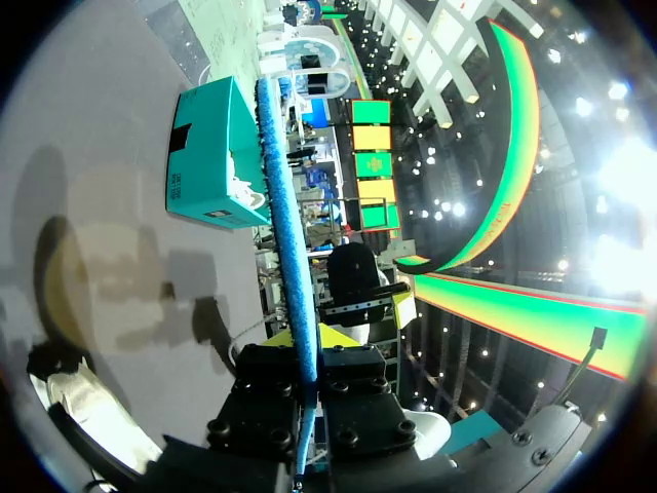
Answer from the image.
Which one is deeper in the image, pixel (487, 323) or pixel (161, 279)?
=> Pixel (487, 323) is the more distant one.
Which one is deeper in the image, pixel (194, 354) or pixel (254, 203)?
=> Pixel (254, 203) is the more distant one.
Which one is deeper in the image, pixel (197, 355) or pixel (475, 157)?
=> Pixel (475, 157) is the more distant one.
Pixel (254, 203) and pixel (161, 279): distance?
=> Close to 36.0 cm.
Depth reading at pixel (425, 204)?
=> I'd say 581.4 cm.
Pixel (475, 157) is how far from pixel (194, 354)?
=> Somewhere around 561.1 cm.
